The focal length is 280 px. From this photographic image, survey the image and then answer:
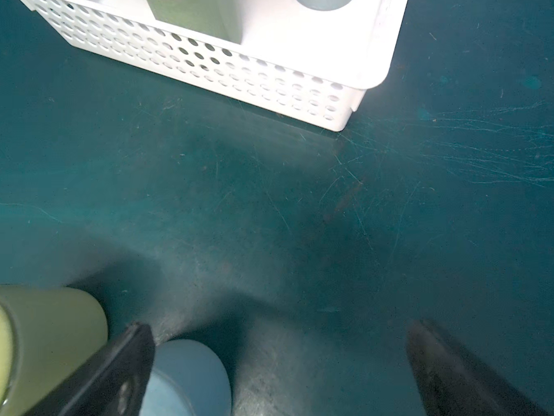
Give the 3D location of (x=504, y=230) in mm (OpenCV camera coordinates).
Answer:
(202, 18, 249)

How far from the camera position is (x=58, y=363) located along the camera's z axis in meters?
0.178

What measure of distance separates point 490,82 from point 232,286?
12.68 inches

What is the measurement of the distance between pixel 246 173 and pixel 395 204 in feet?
0.460

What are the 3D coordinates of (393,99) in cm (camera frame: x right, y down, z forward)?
(12.0, -10.5, 27.9)

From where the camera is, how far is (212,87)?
273 mm

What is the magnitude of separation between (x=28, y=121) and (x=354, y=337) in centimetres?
36.7

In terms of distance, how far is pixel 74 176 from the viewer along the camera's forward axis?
26.2 centimetres

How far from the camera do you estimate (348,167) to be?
0.263 meters

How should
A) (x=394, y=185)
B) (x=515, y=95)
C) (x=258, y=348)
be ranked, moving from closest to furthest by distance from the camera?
(x=258, y=348), (x=394, y=185), (x=515, y=95)

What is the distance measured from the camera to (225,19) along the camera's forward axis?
0.249 m

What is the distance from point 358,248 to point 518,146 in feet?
0.613

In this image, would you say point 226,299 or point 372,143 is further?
point 372,143

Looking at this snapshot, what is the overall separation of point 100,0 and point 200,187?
255mm

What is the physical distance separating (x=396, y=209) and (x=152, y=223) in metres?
0.222

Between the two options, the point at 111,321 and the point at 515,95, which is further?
the point at 515,95

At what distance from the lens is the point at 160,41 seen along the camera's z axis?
0.771 ft

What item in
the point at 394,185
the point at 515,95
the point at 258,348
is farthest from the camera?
the point at 515,95

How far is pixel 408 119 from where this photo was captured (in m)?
0.274

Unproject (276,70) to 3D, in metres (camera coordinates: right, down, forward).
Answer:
(-0.001, -0.102, 0.212)

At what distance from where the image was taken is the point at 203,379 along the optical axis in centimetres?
17.6

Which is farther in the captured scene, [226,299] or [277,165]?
[277,165]

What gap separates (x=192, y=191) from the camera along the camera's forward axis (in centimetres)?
25.8
